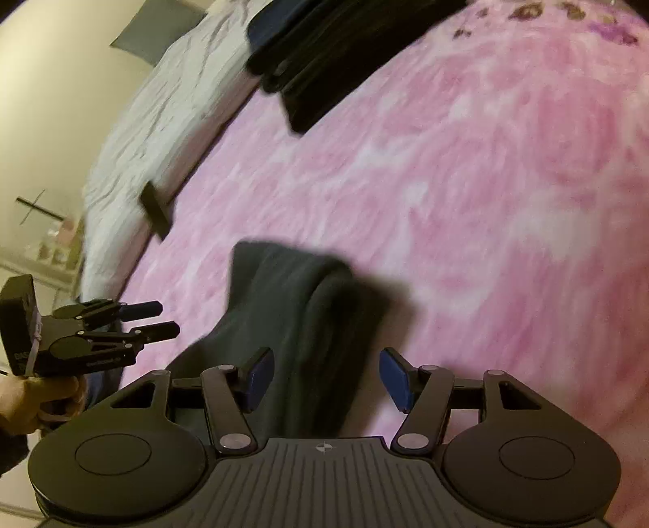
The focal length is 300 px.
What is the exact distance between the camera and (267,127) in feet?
1.397

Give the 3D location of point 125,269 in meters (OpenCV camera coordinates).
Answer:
(-0.559, -0.006, 0.701)

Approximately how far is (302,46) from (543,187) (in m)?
0.373

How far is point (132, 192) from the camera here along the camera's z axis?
0.650 meters

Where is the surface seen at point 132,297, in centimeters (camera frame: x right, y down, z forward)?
(-50.7, 6.7, 66.5)

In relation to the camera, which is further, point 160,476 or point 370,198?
point 370,198

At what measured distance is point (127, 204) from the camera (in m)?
0.652

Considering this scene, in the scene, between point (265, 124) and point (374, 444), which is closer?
point (374, 444)

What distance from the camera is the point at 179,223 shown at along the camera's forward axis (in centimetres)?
55.5

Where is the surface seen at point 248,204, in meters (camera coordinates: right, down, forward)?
(-0.099, -0.088, 0.373)

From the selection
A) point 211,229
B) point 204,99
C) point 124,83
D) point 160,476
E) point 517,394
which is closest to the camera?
point 160,476

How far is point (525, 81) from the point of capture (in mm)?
157

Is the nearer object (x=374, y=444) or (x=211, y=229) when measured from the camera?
(x=374, y=444)

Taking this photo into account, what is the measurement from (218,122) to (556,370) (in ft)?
2.450

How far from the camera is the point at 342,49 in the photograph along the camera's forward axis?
328mm

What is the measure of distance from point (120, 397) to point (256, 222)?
293mm

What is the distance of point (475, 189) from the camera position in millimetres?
173

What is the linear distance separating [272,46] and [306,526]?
1.549 feet

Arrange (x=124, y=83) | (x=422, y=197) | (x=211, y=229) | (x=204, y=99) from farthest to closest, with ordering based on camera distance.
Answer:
(x=124, y=83)
(x=204, y=99)
(x=211, y=229)
(x=422, y=197)

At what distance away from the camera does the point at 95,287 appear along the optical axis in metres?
0.697

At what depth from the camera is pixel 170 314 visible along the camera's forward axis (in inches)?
17.29

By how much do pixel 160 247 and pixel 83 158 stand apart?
1.360 meters
